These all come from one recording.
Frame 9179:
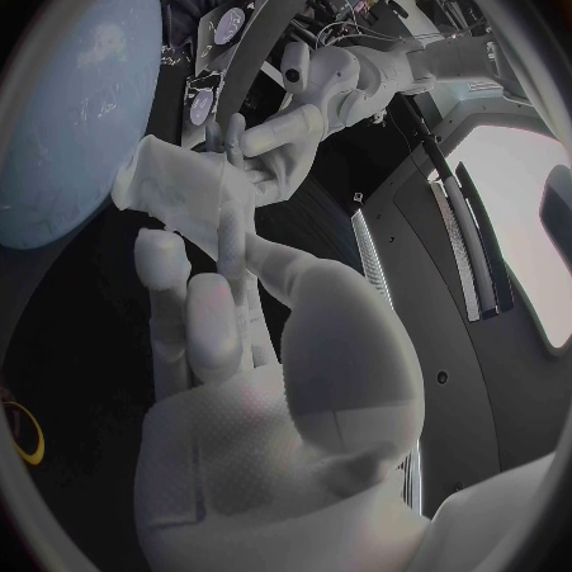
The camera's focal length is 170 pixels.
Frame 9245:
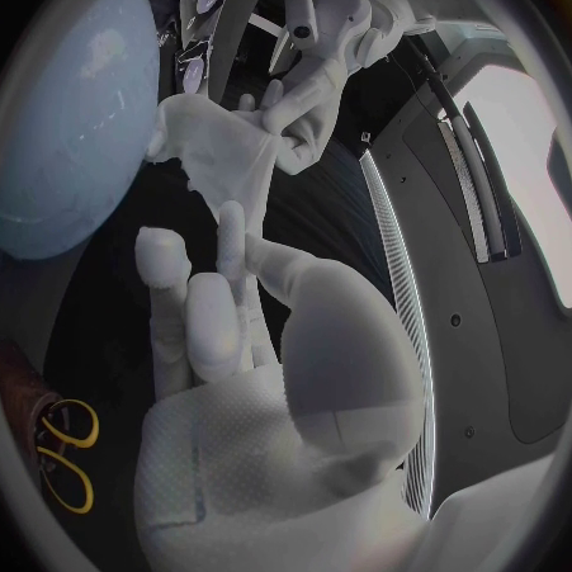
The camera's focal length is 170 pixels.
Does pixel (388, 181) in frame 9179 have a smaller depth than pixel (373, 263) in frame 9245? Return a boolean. false
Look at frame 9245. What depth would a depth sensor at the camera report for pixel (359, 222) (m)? 1.37
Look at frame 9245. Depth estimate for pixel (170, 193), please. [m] 0.57
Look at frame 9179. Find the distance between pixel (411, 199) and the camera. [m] 1.71
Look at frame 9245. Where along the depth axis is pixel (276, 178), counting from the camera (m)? 0.95
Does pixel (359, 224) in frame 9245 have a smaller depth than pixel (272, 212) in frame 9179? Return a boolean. false
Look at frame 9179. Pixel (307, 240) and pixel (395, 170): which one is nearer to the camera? pixel (307, 240)
